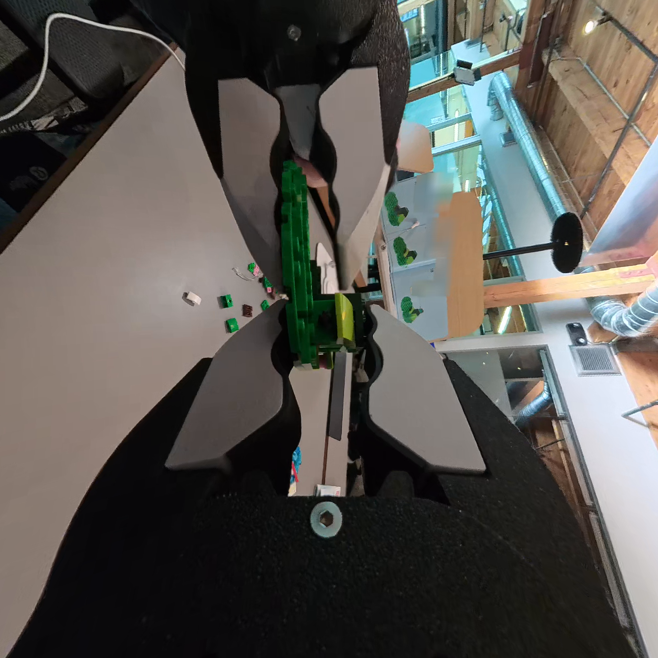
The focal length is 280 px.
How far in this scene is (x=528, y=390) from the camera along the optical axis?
13.121ft

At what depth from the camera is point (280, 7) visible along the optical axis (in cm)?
11.2

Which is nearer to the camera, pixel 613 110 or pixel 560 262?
pixel 560 262

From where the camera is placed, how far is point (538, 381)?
152.13 inches

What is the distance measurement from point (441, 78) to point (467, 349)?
15.483ft

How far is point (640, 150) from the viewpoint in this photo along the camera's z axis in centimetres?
307.8

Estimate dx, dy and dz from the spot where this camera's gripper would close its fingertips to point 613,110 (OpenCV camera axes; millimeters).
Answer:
(3572, -2740, 3327)

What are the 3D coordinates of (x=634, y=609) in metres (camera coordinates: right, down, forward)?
(2.732, 2.508, 2.466)

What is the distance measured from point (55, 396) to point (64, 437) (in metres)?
0.029

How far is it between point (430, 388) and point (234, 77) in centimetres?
14.7

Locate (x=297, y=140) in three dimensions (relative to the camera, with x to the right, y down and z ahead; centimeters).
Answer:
(-1.7, -10.2, 14.9)

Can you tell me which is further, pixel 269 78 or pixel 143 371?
pixel 143 371

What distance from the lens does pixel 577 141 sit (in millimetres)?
4341

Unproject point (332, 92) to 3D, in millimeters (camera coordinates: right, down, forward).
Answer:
(2, -99, 116)

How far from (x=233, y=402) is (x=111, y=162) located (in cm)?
28.2

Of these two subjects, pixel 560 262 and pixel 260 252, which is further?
pixel 560 262

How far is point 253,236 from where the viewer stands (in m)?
0.121

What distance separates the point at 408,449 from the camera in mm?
65

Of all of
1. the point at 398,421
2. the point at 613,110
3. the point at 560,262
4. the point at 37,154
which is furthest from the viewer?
the point at 613,110

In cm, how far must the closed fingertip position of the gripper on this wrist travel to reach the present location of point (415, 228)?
54.6

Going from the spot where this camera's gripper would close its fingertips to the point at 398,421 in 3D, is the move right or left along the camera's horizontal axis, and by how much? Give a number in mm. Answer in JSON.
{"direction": "right", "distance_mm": 17}

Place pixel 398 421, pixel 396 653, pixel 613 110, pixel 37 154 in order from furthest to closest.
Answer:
pixel 613 110 > pixel 37 154 > pixel 398 421 > pixel 396 653

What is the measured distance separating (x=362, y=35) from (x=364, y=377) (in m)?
2.991

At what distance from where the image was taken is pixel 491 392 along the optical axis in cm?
371.2

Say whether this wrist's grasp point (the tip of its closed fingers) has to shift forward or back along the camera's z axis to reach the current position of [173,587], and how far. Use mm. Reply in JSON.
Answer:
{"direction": "back", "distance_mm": 102}

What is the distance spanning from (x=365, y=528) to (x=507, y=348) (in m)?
4.520
